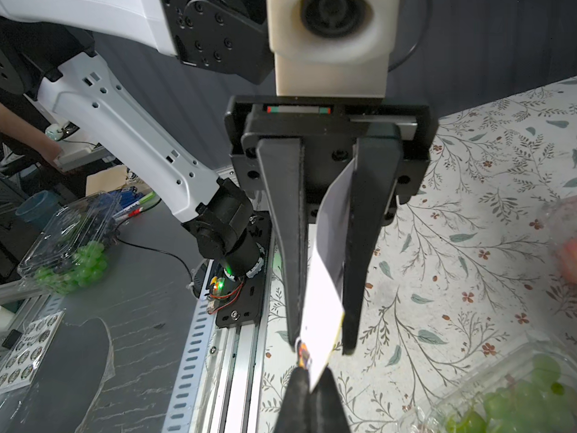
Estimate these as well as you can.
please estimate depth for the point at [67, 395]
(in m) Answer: About 0.488 m
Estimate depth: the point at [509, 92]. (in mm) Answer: About 601 mm
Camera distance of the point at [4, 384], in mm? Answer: About 554 mm
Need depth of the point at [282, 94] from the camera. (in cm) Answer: About 15.2 cm
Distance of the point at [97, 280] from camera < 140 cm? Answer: Yes
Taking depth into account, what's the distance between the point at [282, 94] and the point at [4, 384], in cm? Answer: About 69.1 cm
